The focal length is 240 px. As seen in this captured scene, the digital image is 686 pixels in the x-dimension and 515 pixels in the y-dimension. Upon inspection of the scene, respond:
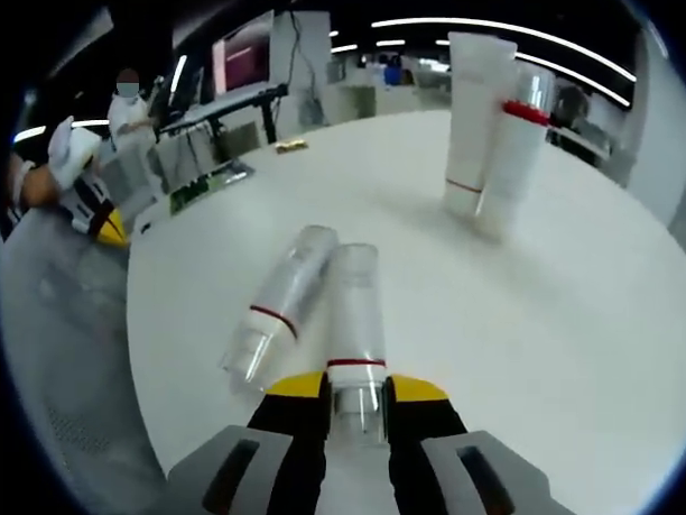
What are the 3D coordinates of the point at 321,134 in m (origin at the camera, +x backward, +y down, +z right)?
(-0.501, -0.288, -0.054)

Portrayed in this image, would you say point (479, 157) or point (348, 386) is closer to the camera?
point (348, 386)

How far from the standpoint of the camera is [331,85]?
2.757m

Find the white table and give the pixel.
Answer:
(568,322)

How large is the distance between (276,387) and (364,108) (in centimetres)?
346.0

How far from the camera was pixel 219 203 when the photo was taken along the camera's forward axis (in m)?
0.294

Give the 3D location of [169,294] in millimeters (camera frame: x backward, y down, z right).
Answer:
(-181, 33, -166)

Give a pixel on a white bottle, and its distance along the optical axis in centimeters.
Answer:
(358, 322), 11.8 centimeters

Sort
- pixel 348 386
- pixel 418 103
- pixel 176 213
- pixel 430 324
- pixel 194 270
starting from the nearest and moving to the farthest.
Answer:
pixel 348 386 < pixel 430 324 < pixel 194 270 < pixel 176 213 < pixel 418 103

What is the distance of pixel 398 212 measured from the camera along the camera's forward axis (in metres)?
0.235

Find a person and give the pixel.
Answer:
[126, 91]

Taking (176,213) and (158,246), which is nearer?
(158,246)

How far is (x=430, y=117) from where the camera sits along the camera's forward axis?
0.642 meters

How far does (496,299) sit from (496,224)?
73mm

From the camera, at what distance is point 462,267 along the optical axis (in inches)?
6.86

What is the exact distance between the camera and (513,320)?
0.133 meters

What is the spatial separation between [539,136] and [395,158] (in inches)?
9.96

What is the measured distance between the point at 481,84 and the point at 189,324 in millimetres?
305

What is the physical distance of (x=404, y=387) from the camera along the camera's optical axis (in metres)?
0.087

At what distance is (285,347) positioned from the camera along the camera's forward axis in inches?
4.84
